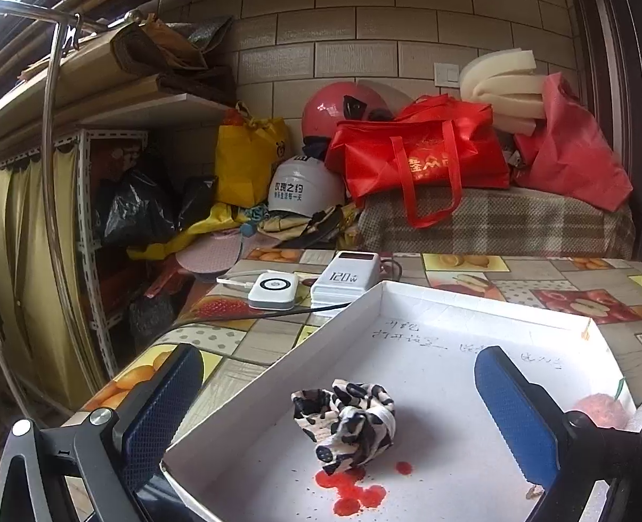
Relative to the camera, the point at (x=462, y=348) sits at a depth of 11.4 in.
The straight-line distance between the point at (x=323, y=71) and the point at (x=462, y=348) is 37.6 in.
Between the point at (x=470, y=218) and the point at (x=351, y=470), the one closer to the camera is the point at (x=351, y=470).
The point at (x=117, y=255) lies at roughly 34.8 in from the camera.
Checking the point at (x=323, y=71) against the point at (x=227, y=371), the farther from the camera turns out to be the point at (x=323, y=71).
